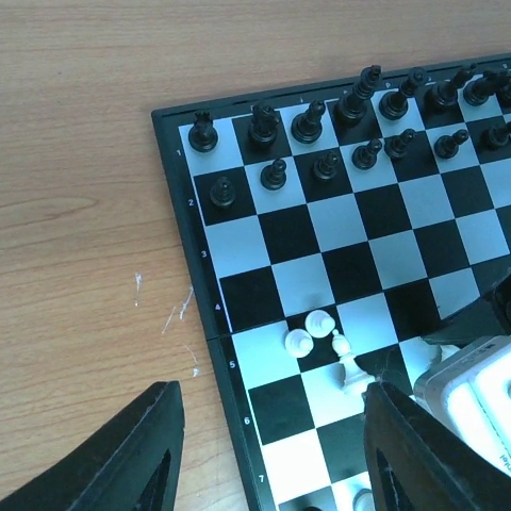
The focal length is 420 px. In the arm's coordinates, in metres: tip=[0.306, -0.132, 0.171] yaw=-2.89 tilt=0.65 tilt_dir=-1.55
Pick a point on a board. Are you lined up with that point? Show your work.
Board: pixel (390, 245)
Spot straight below the gripper: (230, 367)
Offset right in the image ≈ 0.098 m
Offset up in the image ≈ 0.074 m
Image right, in the arm's axes = (cos(yaw), sin(yaw)) = (cos(-2.89), sin(-2.89)) = (-0.969, -0.249)
Image up, in the arm's axes = (-sin(yaw), cos(yaw)) = (0.249, -0.969)
Move = offset right · image right + offset up · image up = 0.098 · (-0.969, -0.249) + 0.074 · (0.249, -0.969) = (-0.077, -0.096) m
Target = tip + move = (0.306, -0.132) + (-0.077, -0.096) = (0.229, -0.228) m
Length of the move = √((-0.077)² + (-0.096)²) = 0.123 m
Lined up (within 0.02 m)? 0.123 ≥ 0.02, so no
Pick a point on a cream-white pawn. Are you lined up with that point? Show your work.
Cream-white pawn: pixel (319, 324)
Spot straight below the gripper: (230, 367)
Offset right in the image ≈ 0.050 m
Offset up in the image ≈ 0.024 m
Image right, in the arm's axes = (cos(yaw), sin(yaw)) = (cos(-2.89), sin(-2.89)) = (-0.969, -0.249)
Image up, in the arm's axes = (-sin(yaw), cos(yaw)) = (0.249, -0.969)
Move = offset right · image right + offset up · image up = 0.050 · (-0.969, -0.249) + 0.024 · (0.249, -0.969) = (-0.042, -0.036) m
Target = tip + move = (0.306, -0.132) + (-0.042, -0.036) = (0.264, -0.168) m
Length of the move = √((-0.042)² + (-0.036)²) = 0.055 m
Lined up (within 0.02 m)? 0.055 ≥ 0.02, so no
